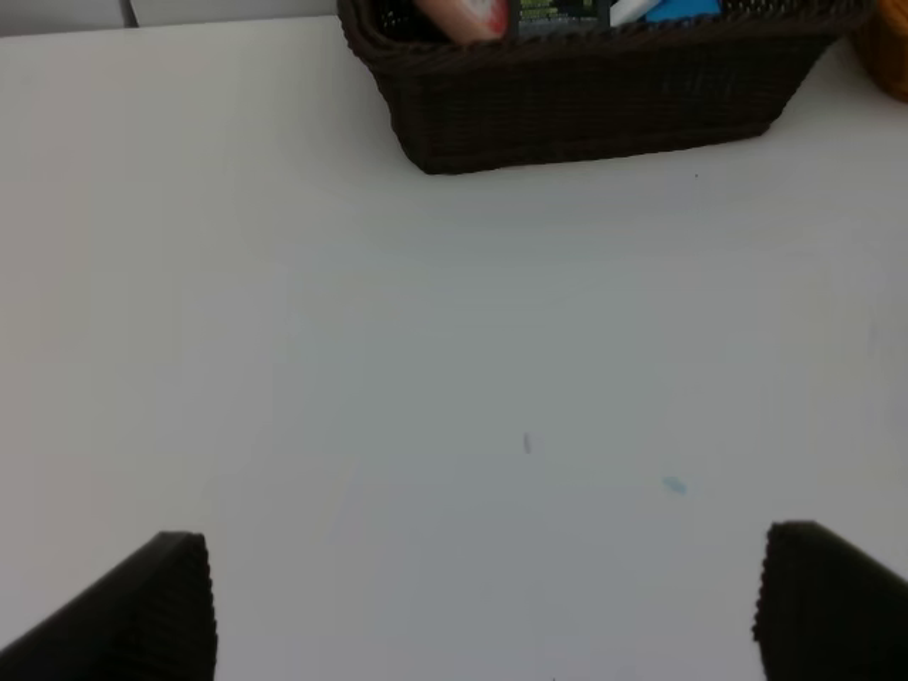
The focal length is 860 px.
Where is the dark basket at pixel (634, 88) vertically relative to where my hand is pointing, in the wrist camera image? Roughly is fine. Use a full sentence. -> For the arm to point straight at the dark basket at pixel (634, 88), its up/down shift in the gripper's own frame is 0.03 metres up.
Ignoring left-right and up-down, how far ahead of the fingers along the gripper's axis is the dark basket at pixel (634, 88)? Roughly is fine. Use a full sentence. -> Looking down the gripper's axis, the fingertips are behind the dark basket at pixel (634, 88) by 0.33 metres.
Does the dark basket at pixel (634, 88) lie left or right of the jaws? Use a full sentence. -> Relative to the gripper, the dark basket at pixel (634, 88) is on the right.
